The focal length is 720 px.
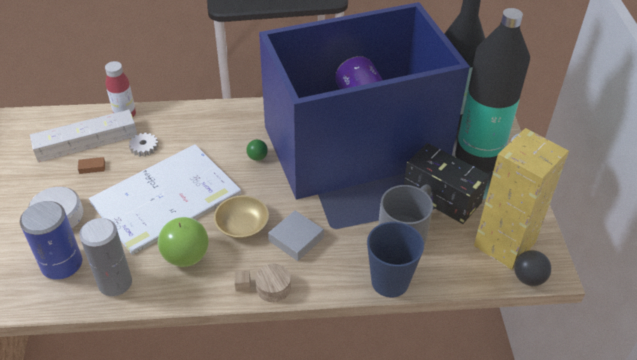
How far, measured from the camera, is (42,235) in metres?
1.058

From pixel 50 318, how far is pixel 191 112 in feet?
1.638

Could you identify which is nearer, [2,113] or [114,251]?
[114,251]

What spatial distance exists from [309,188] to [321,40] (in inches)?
10.40

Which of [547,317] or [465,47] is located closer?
[465,47]

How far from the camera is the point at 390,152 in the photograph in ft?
4.121

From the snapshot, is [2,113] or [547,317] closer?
[2,113]

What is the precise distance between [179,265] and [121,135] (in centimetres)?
34.7

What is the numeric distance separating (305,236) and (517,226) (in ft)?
1.103

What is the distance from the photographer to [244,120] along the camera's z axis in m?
1.407

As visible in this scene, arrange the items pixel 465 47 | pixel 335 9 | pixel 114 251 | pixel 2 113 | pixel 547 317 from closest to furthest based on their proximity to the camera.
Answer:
pixel 114 251, pixel 465 47, pixel 2 113, pixel 547 317, pixel 335 9

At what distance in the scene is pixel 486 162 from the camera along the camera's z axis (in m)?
1.293

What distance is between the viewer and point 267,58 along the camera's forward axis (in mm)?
1212

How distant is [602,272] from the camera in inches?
53.66

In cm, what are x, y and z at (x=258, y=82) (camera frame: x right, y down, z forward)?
(-22.4, -36.8, 269.9)

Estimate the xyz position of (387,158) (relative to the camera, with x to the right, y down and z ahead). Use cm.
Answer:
(12.1, -3.8, 126.5)

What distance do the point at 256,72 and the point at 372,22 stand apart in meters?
1.497

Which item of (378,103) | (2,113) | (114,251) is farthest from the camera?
(2,113)

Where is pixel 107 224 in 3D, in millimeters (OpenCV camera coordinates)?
(-308, 65, 1048)

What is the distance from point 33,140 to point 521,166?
860 millimetres

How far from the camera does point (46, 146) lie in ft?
4.280

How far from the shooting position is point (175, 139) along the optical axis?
4.490 feet

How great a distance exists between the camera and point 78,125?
134.0 cm
